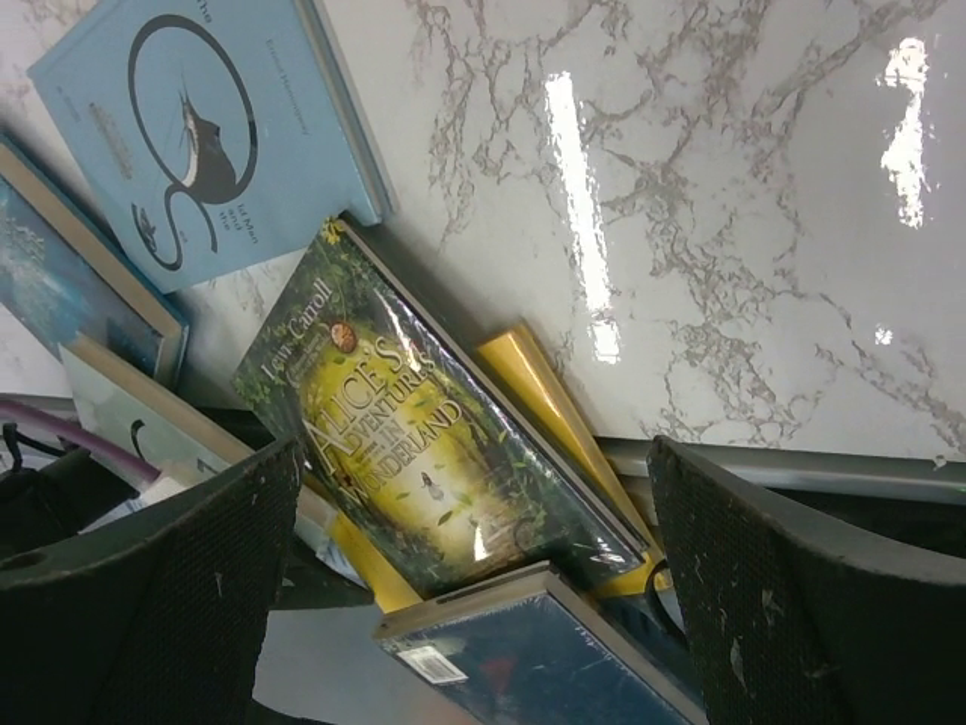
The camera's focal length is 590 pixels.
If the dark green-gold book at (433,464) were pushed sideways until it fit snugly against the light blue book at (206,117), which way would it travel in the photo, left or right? Left.
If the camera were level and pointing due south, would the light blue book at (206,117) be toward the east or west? East.
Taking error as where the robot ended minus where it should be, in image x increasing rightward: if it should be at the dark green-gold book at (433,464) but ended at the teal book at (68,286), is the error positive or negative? Negative.
